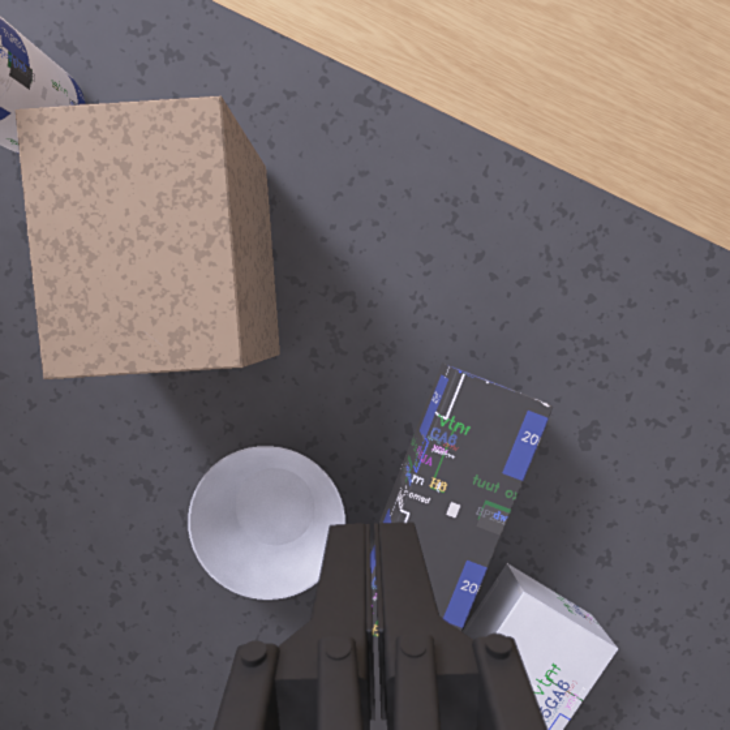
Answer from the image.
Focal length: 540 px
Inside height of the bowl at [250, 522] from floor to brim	27 mm
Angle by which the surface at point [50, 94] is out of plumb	0 degrees
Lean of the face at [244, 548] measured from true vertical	35 degrees
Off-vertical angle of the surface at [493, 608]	0 degrees
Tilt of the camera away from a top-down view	4 degrees
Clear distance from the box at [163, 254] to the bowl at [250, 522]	47 mm
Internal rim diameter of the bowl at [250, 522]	84 mm
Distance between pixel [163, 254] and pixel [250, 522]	174 mm
